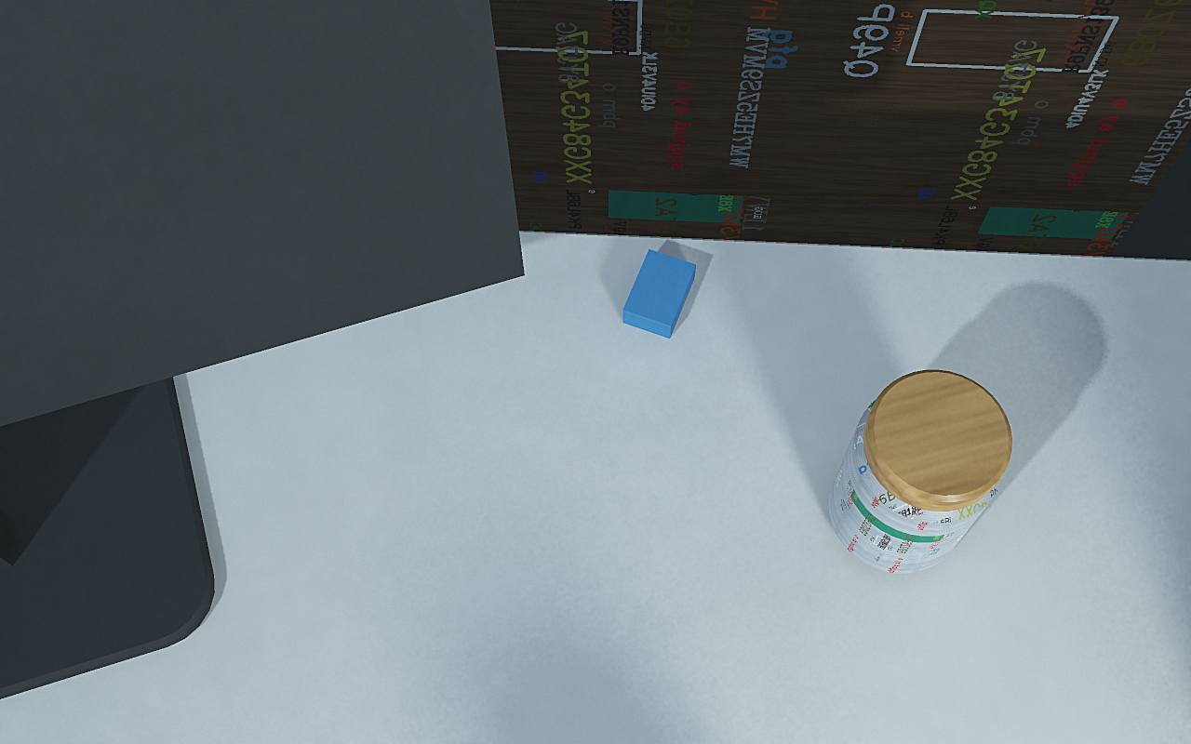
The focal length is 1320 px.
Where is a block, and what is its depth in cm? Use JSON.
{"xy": [659, 293], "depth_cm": 63.4}
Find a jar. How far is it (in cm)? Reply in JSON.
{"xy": [919, 471], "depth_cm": 50.6}
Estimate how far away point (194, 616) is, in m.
0.575
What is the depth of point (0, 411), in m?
0.519
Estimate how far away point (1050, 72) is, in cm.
101.0
